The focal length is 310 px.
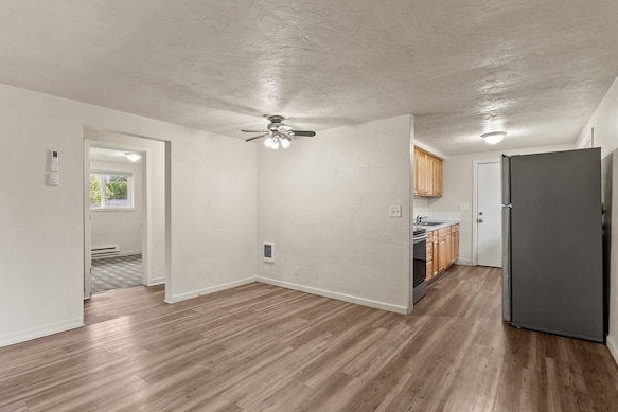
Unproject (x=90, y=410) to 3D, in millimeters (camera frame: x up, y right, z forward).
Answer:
(-1318, -1407, 1936)

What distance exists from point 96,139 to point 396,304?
4900 mm

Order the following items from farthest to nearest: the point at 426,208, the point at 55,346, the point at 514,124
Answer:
the point at 426,208
the point at 514,124
the point at 55,346

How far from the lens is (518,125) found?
4.32 meters

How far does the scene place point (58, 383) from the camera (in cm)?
222

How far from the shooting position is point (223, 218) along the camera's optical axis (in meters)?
4.87

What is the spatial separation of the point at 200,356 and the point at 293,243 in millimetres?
2468

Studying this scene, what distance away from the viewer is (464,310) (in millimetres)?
3917

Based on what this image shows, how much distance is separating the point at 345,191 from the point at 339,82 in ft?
6.02

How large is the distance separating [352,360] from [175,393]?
1.40m

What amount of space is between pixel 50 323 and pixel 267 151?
362cm

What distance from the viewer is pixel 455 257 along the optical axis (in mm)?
6616

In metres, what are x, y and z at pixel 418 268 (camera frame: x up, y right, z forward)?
(-0.85, 1.48, 4.21)

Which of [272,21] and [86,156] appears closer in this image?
[272,21]

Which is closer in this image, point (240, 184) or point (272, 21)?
point (272, 21)

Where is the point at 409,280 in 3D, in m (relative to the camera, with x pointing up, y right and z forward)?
(-0.91, 1.23, 3.80)

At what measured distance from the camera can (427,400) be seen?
2095mm

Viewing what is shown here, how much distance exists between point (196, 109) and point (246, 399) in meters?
2.98

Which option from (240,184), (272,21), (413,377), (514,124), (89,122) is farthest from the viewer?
(240,184)

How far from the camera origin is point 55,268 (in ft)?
10.2

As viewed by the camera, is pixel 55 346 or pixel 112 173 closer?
pixel 55 346

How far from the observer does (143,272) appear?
5215mm

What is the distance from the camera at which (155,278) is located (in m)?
5.20
